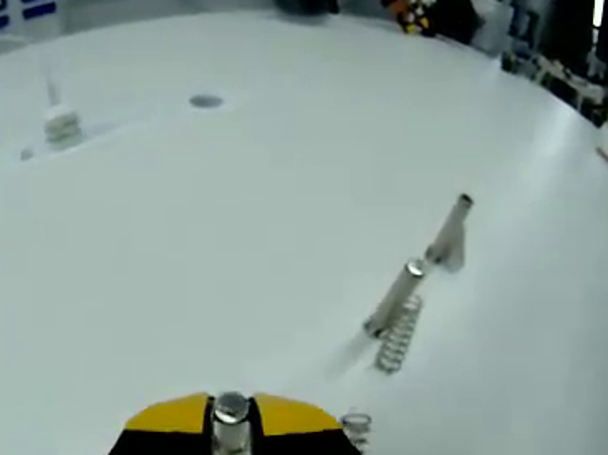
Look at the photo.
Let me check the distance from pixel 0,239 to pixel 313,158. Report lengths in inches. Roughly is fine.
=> 11
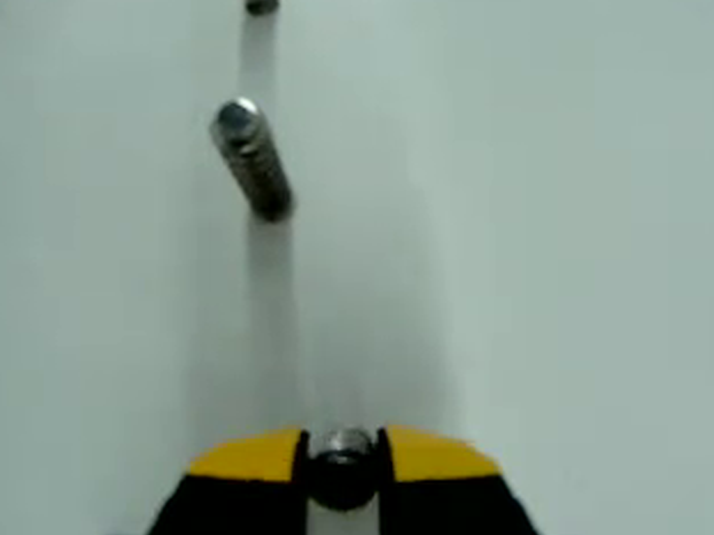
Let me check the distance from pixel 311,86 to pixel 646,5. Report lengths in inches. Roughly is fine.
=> 7
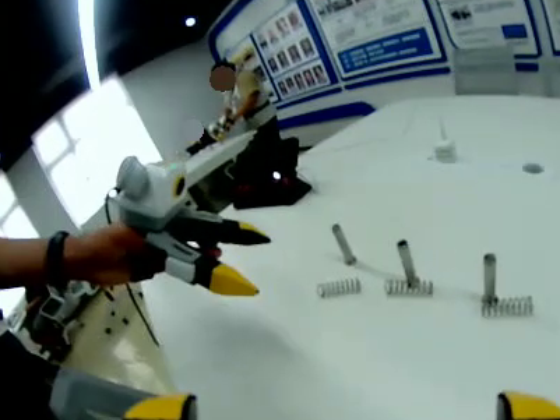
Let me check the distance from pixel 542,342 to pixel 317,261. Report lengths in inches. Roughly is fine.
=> 12
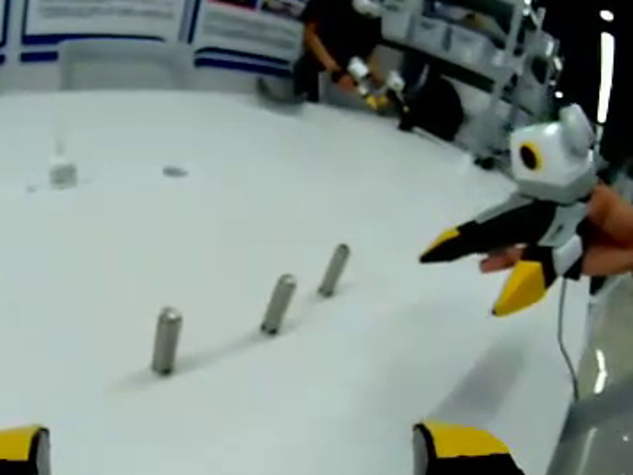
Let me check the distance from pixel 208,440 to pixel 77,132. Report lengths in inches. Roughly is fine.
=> 23
